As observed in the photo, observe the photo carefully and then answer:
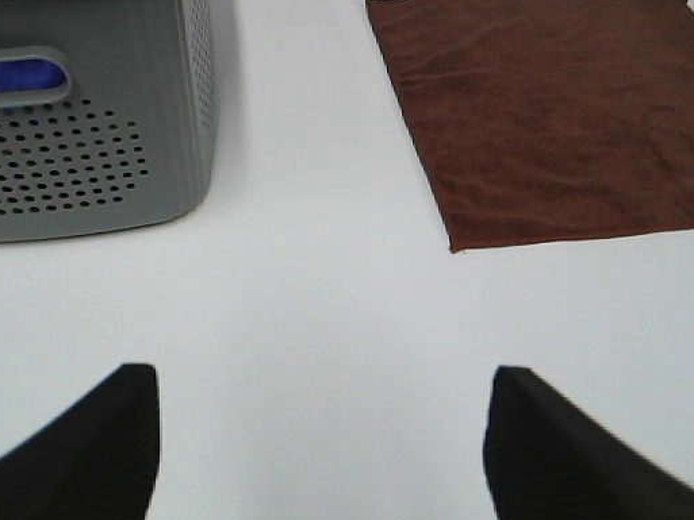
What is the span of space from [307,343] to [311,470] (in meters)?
0.08

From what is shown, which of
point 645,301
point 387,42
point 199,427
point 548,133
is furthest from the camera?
point 387,42

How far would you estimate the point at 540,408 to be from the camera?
0.10 m

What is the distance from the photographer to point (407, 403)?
1.296 feet

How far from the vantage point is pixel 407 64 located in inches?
23.80

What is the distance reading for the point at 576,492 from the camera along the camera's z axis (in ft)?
0.29

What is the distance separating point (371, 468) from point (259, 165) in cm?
25.1

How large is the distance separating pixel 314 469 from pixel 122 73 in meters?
0.24

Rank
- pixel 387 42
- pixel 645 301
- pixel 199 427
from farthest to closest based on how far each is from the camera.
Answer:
pixel 387 42 > pixel 645 301 > pixel 199 427

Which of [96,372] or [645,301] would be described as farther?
[645,301]

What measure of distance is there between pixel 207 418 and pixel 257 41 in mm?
377

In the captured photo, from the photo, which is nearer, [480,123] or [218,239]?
[218,239]

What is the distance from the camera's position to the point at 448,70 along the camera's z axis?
23.61 inches

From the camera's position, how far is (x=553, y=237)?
48.0 centimetres

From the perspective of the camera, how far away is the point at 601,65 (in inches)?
24.08

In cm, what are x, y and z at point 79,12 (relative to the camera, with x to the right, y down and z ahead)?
(-13.4, -12.4, 32.8)

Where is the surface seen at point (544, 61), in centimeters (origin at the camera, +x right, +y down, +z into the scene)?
(18.0, -18.2, 61.3)

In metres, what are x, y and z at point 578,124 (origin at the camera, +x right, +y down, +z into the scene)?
(0.191, -0.112, 0.558)

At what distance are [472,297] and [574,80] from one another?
267 mm

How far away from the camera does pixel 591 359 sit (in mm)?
419

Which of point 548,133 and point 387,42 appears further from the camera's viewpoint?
point 387,42

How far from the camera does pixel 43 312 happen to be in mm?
423

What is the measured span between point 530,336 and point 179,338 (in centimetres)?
22.1
